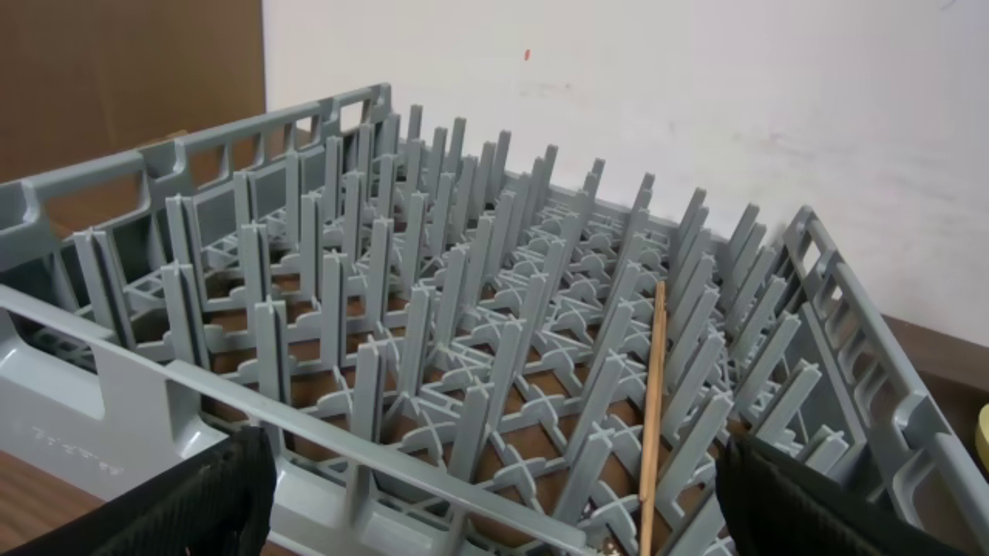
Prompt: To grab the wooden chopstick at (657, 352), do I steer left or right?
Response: right

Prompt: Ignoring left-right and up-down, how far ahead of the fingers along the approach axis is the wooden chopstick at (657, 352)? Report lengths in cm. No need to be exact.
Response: 24

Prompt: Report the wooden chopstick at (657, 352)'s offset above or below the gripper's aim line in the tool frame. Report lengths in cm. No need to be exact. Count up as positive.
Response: -14

